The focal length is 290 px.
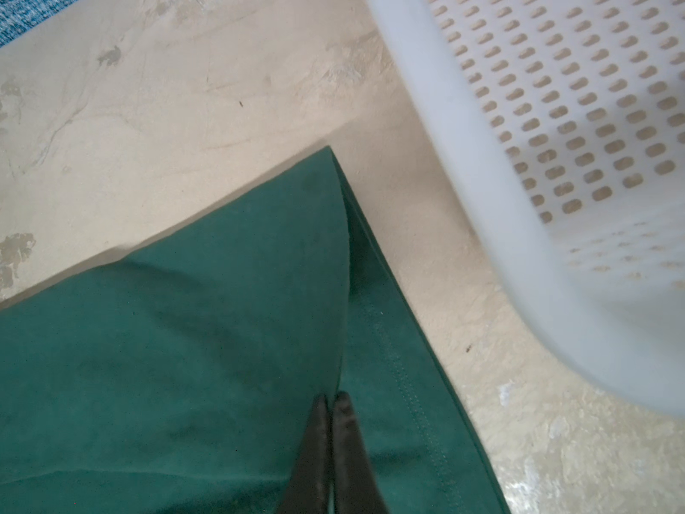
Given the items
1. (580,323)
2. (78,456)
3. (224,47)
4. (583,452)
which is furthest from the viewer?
(224,47)

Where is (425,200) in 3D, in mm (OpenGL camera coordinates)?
(50, 32, -176)

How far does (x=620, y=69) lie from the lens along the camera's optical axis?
16.4cm

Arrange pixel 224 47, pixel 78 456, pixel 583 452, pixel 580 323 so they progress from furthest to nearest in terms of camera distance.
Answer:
pixel 224 47 → pixel 78 456 → pixel 583 452 → pixel 580 323

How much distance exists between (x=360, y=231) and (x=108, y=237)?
189 mm

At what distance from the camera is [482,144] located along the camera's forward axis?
0.240 ft

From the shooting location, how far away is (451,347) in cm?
16.5

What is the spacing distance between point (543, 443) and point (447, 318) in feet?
0.239

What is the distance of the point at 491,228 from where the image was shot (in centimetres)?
7.1

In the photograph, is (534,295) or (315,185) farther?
(315,185)

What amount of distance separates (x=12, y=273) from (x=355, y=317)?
27.5 cm

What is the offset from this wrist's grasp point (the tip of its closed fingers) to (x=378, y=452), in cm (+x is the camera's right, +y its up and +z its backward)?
(2.5, -5.2, -6.8)

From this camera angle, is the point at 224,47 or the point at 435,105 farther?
the point at 224,47

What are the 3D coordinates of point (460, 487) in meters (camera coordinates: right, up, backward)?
(0.061, -0.113, -0.155)

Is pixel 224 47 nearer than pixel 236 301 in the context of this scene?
No

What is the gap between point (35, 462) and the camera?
0.596ft

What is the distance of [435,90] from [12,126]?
35.8cm

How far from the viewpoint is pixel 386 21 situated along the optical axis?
0.078 metres

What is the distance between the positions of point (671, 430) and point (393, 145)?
19.5cm

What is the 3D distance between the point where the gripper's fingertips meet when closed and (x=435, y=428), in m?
0.094

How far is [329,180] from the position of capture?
183 mm

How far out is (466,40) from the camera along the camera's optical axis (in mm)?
178

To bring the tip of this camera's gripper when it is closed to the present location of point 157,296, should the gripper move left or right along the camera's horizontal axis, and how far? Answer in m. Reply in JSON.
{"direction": "left", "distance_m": 0.118}

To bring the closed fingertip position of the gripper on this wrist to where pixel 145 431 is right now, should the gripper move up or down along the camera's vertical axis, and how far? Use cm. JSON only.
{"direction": "down", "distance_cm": 5.1}

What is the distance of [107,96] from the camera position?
22.4cm

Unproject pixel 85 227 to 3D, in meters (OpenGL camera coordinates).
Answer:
(-0.197, 0.021, -0.212)

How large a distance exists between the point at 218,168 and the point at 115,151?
0.306 ft
